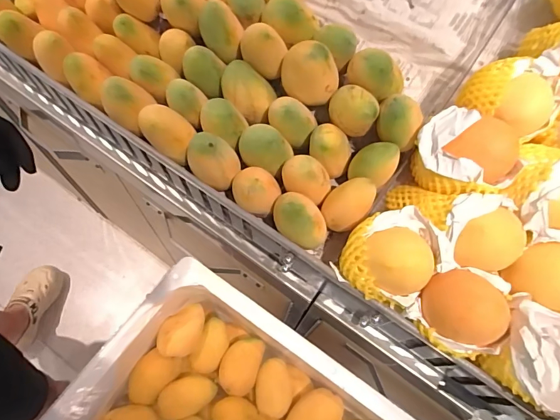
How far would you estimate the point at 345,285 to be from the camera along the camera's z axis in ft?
1.70

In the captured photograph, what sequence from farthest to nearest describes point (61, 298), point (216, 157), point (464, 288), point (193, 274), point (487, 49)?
point (61, 298), point (193, 274), point (487, 49), point (216, 157), point (464, 288)

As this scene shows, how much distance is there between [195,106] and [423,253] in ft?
1.04

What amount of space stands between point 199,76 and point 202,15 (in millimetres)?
71

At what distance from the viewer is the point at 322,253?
488 mm

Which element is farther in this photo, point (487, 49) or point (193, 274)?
point (193, 274)

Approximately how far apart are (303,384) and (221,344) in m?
0.15

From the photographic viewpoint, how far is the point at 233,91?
19.16 inches

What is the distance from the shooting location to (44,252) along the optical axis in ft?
4.36

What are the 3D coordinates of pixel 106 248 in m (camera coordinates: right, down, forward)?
(-0.604, 0.135, 1.359)

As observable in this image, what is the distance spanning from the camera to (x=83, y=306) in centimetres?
127.0

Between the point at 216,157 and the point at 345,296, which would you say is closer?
the point at 216,157

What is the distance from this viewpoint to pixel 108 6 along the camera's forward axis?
53.5cm

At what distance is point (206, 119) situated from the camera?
45.3 cm

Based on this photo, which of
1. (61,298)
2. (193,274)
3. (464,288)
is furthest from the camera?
(61,298)

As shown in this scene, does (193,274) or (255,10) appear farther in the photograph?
(193,274)

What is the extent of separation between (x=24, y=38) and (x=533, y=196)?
0.64 metres

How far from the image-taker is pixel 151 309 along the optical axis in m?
0.58

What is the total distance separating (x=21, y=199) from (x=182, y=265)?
1.07 meters

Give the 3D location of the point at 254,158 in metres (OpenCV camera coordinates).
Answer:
(-0.030, -0.061, 0.462)

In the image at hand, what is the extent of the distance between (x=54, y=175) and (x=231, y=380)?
44.62 inches

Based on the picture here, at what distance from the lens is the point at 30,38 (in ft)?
1.67

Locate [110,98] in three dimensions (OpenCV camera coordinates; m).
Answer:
(-0.200, -0.132, 0.461)
